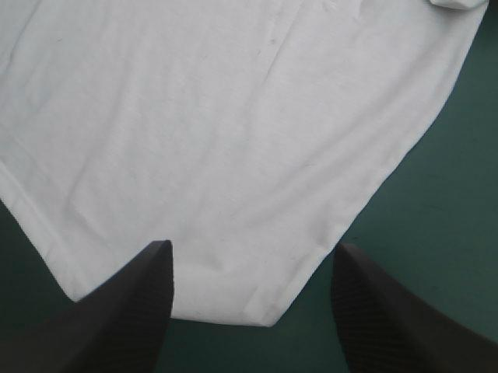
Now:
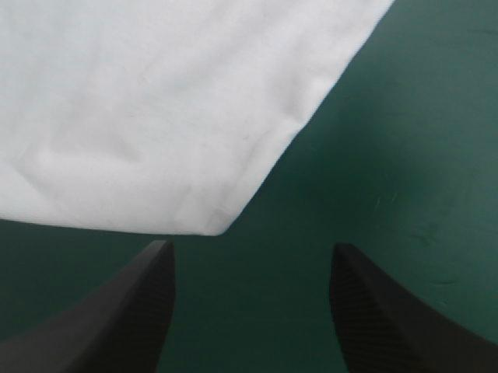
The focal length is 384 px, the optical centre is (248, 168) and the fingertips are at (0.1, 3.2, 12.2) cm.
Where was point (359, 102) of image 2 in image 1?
[361, 240]
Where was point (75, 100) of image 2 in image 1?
[184, 229]
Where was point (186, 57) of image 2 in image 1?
[259, 208]
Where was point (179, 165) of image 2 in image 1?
[249, 273]
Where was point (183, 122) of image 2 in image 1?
[254, 246]
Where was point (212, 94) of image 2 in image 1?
[273, 230]
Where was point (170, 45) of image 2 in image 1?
[250, 200]
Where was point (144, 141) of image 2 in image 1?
[228, 256]
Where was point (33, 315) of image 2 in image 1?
out of view
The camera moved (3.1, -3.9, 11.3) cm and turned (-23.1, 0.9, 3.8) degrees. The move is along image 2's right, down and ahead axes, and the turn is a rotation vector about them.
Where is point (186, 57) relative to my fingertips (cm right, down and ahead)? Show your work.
Same point in image 1: (259, 208)
Lens distortion: small
With the camera's turn undone = (259, 208) rotated by (23.1, -0.9, -3.8) degrees = (251, 49)
Disparity in x = 251 - 186 = 65 px
Pixels from centre = 251 - 248 = 3 px
Depth = (focal length * move right - pixels from centre * move ahead) / disparity = (384 * 3.1 - 3 * 11.3) / 65 = (1190.4 - 33.9) / 65 = 1156.5 / 65 = 17.8 cm
Right of the camera = (x - centre x) * depth / focal length = (186 - 248) * 17.8 / 384 = -2.9 cm
Down from the camera = (y - centre y) * depth / focal length = (57 - 168) * 17.8 / 384 = -5.1 cm
Offset = (right, down, depth) - fingertips = (-2.9, -5.1, 17.8) - (0.1, 3.2, 12.2) = (-3.0, -8.3, 5.6) cm
Between the fingers? no
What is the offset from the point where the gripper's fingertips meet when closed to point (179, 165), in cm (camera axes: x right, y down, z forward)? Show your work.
Same point in image 1: (249, 273)
Lens distortion: small
With the camera's turn undone = (249, 273) rotated by (23.1, -0.9, -3.8) degrees = (245, 115)
Disparity in x = 245 - 179 = 66 px
Pixels from centre = 245 - 248 = -3 px
Depth = (focal length * move right - pixels from centre * move ahead) / disparity = (384 * 3.1 - (-3) * 11.3) / 66 = (1190.4 - (-33.9)) / 66 = 1224.3 / 66 = 18.6 cm
Right of the camera = (x - centre x) * depth / focal length = (179 - 248) * 18.6 / 384 = -3.3 cm
Down from the camera = (y - centre y) * depth / focal length = (165 - 168) * 18.6 / 384 = -0.1 cm
Offset = (right, down, depth) - fingertips = (-3.3, -0.1, 18.6) - (0.1, 3.2, 12.2) = (-3.4, -3.3, 6.4) cm
Between the fingers? no
